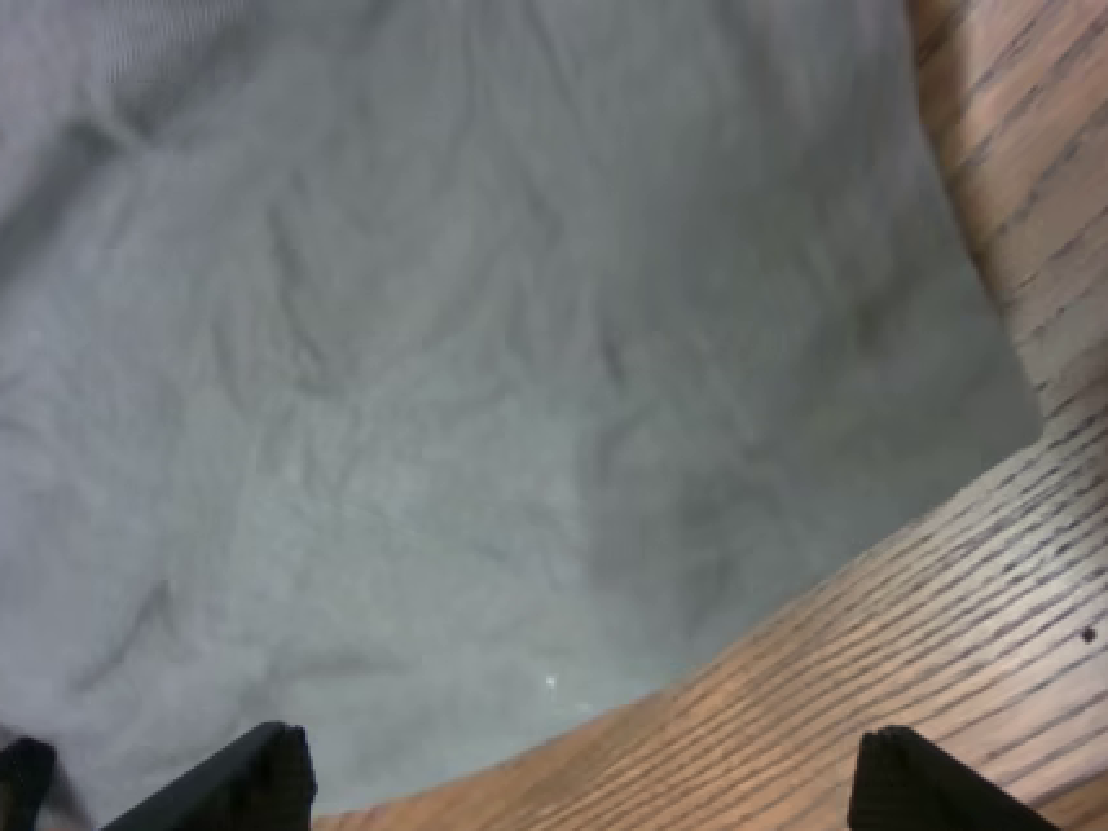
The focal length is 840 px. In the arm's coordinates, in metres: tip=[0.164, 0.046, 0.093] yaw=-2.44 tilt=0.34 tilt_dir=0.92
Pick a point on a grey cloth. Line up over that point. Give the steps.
Grey cloth: pixel (376, 348)
Where the gripper would land: (741, 404)
Error right in the picture ≈ -0.091 m
Error up in the picture ≈ 0.001 m
Picture right, in the arm's axes = (cos(yaw), sin(yaw)) = (cos(-2.44), sin(-2.44)) = (-0.764, -0.645)
Picture up, in the arm's axes = (-sin(yaw), cos(yaw)) = (0.645, -0.764)
Move = error right · picture right + error up · picture up = -0.091 · (-0.764, -0.645) + 0.001 · (0.645, -0.764) = (0.070, 0.058) m
New position = tip + move = (0.164, 0.046) + (0.070, 0.058) = (0.234, 0.104) m
Distance to move = √(0.070² + 0.058²) = 0.091 m
Lined up before the move (within 0.02 m)? 0.091 ≥ 0.02, so no
